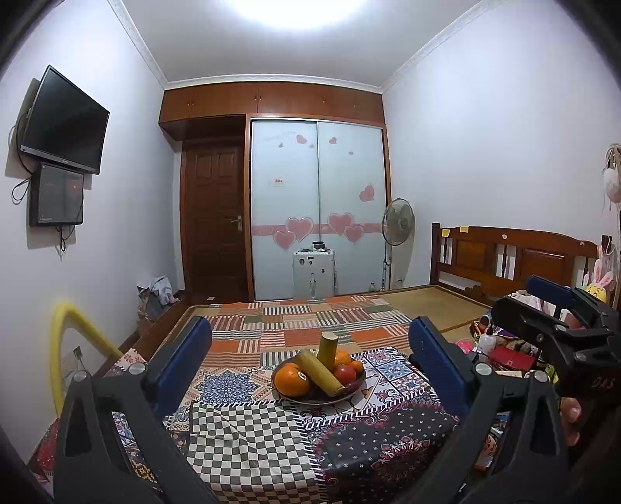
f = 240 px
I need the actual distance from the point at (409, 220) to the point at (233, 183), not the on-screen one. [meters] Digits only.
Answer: 2.06
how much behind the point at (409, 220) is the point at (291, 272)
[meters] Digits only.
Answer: 0.37
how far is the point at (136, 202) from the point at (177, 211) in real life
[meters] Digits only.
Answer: 1.00
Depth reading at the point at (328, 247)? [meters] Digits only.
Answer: 2.45
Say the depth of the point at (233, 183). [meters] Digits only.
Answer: 2.75
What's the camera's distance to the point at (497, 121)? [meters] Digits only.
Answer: 0.98
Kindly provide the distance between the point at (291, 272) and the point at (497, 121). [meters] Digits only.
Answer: 2.23
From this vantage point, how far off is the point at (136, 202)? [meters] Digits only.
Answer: 1.67
